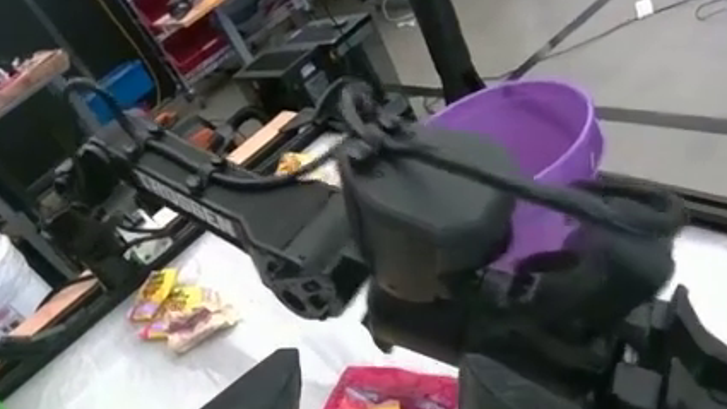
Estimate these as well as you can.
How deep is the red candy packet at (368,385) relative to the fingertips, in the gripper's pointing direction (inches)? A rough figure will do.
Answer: 11 inches
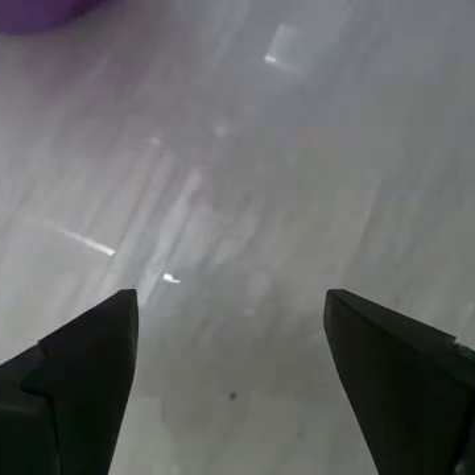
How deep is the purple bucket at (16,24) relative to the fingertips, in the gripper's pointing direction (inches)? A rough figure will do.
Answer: 4 inches
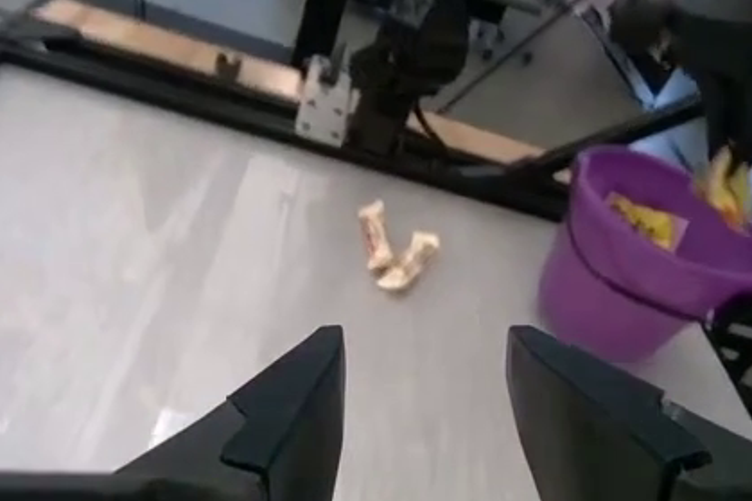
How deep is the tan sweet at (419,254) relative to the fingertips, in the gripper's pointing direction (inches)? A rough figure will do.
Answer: 15 inches
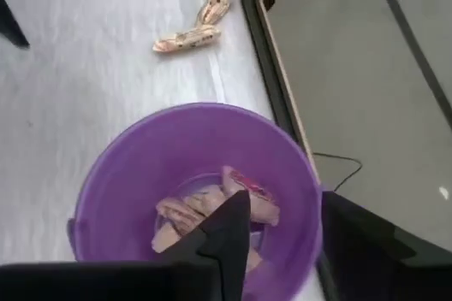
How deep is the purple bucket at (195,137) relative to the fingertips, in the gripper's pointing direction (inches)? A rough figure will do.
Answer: 4 inches
